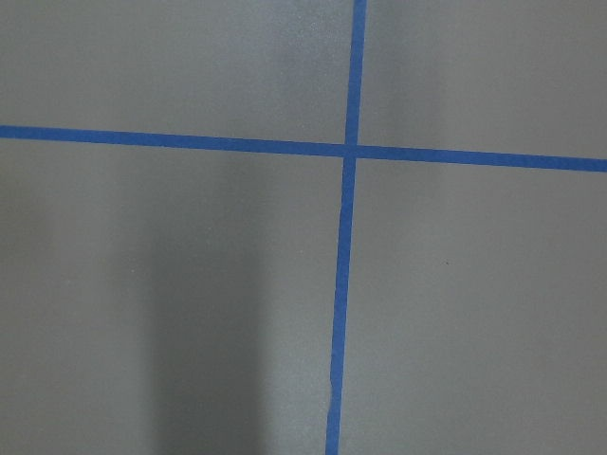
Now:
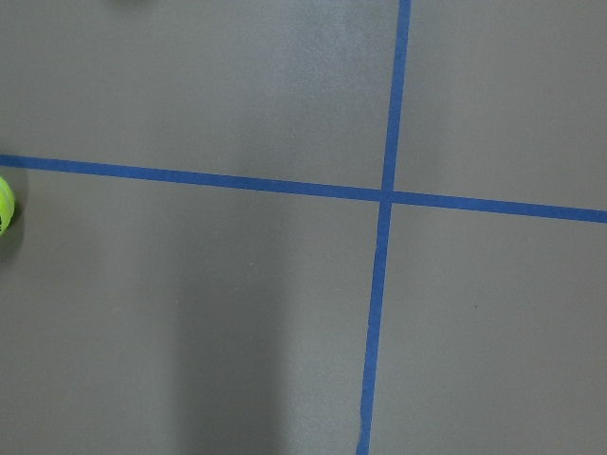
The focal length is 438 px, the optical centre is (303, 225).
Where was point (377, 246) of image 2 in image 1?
[342, 205]
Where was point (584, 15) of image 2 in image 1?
out of view
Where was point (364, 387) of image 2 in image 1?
[334, 351]
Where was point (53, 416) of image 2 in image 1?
[9, 396]
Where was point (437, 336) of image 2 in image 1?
[408, 296]
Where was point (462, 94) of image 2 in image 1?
[427, 39]
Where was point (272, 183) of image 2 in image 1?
[229, 141]
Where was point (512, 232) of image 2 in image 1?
[483, 184]
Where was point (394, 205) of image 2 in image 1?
[358, 160]
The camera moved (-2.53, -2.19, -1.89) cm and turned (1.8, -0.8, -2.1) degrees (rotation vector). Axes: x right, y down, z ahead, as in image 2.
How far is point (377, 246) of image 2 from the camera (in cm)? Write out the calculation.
In image 1: (342, 205)
Lens distortion: small
Corrected for the turn = (342, 205) rotated by (-1.8, 0.8, 2.1) degrees = (349, 220)
Parallax in x = 349 - 377 = -28 px
Pixels from centre = 349 - 303 = 46 px
Depth = (focal length × move right - pixels from centre × move ahead) / parallax = (438 × (-2.53) - 46 × (-1.89)) / (-28) = (-1108.14 - (-86.94)) / (-28) = -1021.2 / (-28) = 36.5 cm
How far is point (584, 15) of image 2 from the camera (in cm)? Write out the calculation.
In image 1: out of view, so can't triangulate
Depth ≈ 36.9 cm
